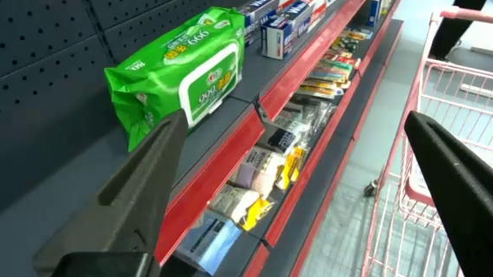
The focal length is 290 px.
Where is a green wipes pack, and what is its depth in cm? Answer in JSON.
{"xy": [178, 74], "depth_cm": 31.4}
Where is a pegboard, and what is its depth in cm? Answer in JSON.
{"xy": [43, 18], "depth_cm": 44.9}
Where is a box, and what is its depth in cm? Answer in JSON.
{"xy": [286, 27], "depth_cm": 48.7}
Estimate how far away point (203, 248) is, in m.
0.65
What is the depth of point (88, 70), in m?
0.52
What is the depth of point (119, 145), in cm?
37.6
